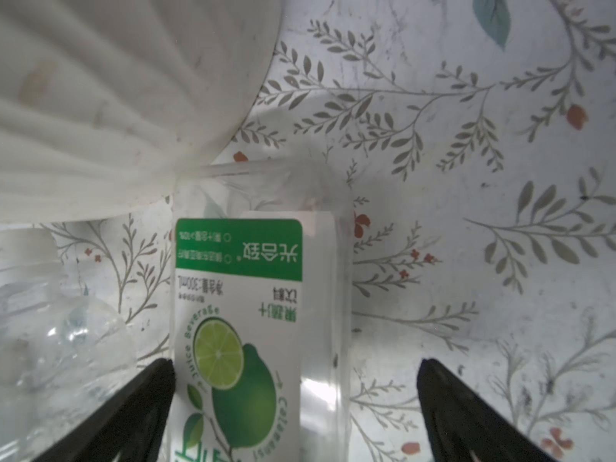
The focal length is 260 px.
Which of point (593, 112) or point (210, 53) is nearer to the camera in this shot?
point (210, 53)

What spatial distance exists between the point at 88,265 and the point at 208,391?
10.4cm

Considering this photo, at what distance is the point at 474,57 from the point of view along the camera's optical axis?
0.402 ft

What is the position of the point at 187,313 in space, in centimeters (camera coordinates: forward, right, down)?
(9.2, -4.3, 2.8)

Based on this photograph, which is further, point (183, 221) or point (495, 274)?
point (495, 274)

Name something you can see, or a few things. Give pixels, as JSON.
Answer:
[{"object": "lime-labelled clear bottle", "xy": [245, 319]}]

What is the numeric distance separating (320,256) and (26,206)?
9.5 cm

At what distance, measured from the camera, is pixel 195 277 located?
0.091m

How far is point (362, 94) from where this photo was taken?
12.6cm

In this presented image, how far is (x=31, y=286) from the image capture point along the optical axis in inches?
4.03

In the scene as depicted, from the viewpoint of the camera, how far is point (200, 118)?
9.8cm

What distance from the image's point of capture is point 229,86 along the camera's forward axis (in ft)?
0.332

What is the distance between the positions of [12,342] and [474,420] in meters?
0.155

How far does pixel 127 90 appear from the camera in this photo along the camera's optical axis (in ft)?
0.211

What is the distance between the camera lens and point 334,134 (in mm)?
128

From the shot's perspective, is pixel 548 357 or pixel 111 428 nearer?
pixel 111 428

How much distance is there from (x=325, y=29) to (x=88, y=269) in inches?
6.80

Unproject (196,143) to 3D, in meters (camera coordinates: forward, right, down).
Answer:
(0.107, -0.048, -0.035)
